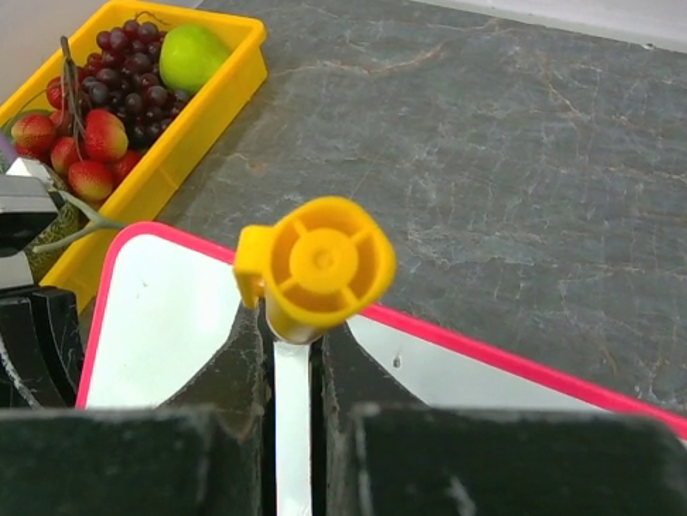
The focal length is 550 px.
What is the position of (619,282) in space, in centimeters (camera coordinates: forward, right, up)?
(39.5, 19.1, -1.6)

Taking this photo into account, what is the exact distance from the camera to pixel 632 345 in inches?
14.65

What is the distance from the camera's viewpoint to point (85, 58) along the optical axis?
2.029 ft

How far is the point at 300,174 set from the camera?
509 mm

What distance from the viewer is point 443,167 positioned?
0.478 meters

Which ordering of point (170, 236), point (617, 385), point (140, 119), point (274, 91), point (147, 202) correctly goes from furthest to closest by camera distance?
1. point (274, 91)
2. point (140, 119)
3. point (147, 202)
4. point (617, 385)
5. point (170, 236)

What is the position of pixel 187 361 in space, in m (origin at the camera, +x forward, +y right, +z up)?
(0.241, -0.069, -0.046)

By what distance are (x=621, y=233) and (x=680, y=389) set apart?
0.115 metres

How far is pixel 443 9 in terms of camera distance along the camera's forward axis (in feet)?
1.926

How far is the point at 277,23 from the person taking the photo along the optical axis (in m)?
0.640

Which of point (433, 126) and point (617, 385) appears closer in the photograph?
point (617, 385)

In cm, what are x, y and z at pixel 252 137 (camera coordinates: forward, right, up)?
(54.8, -9.2, 12.1)

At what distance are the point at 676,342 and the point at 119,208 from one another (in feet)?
1.394

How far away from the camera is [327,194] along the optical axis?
0.492 meters

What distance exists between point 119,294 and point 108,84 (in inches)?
15.22

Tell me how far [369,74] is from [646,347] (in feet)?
1.153

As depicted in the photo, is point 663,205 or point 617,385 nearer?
point 617,385

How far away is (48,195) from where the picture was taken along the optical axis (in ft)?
0.864

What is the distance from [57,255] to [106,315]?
0.740 feet

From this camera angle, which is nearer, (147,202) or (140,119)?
(147,202)

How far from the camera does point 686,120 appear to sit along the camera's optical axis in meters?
0.452

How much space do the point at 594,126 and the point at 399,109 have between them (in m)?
0.168

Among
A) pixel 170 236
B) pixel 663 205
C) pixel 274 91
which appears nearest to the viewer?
pixel 170 236
